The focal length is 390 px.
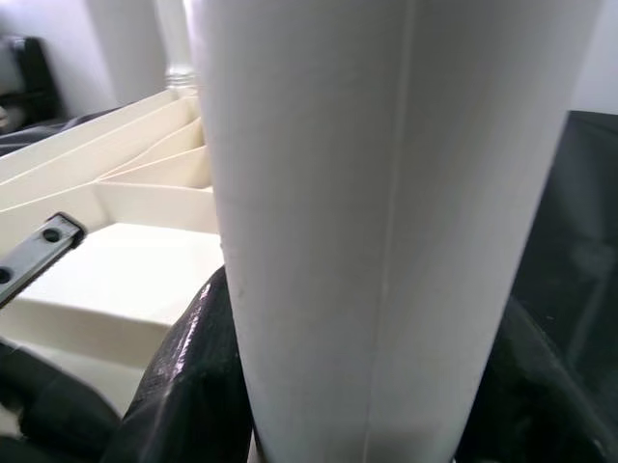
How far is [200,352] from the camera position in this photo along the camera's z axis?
5.7 centimetres

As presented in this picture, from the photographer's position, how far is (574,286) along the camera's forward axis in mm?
284

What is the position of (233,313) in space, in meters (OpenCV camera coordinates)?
(-0.012, 0.014, 0.062)

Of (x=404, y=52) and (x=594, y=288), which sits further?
(x=594, y=288)

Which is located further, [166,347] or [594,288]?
[594,288]

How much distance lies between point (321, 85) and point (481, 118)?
0.068 feet

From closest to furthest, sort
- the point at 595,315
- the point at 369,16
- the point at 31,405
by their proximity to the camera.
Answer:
the point at 369,16, the point at 31,405, the point at 595,315

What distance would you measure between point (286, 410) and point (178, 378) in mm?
17

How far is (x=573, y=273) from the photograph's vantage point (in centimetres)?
29.9

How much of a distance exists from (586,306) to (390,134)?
11.42 inches

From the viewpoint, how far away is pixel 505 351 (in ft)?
0.187

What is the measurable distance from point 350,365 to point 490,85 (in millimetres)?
40

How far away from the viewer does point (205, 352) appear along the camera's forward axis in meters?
0.057

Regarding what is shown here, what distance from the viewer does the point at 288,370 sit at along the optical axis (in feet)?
0.184

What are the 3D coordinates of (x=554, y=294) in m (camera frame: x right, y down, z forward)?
(0.176, 0.049, 0.277)

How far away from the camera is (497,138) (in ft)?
0.167

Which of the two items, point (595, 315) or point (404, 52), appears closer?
point (404, 52)

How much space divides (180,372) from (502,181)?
5.3 centimetres

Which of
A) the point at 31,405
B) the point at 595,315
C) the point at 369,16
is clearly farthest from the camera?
the point at 595,315

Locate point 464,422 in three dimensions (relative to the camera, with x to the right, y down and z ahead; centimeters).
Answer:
(2.4, 3.0, 5.9)

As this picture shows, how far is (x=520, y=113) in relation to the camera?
0.164 ft

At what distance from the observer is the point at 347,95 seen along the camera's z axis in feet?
0.159

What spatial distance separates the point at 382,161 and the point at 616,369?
0.259 metres
